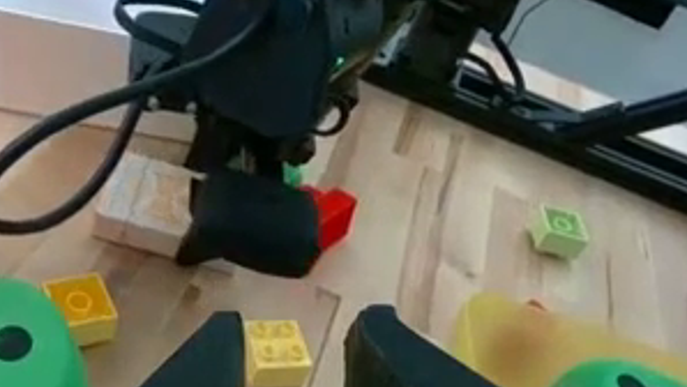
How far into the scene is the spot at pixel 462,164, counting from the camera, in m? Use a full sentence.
Along the camera's viewing axis, the spot at pixel 462,164 is 0.651 m out.
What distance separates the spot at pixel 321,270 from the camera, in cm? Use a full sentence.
Looking through the camera, the spot at pixel 321,270 is about 48.8 cm away.
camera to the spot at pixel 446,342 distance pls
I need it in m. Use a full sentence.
In this image, the depth of the spot at pixel 446,342 is roughly 0.479 m.
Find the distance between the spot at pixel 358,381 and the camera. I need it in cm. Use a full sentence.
The camera is separated from the spot at pixel 358,381 by 9.3 cm.
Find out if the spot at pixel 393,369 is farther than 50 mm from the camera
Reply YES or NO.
YES.
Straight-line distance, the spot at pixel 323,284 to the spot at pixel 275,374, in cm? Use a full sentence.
The vector from the spot at pixel 323,284 to the spot at pixel 275,374 has a length of 9.6 cm.
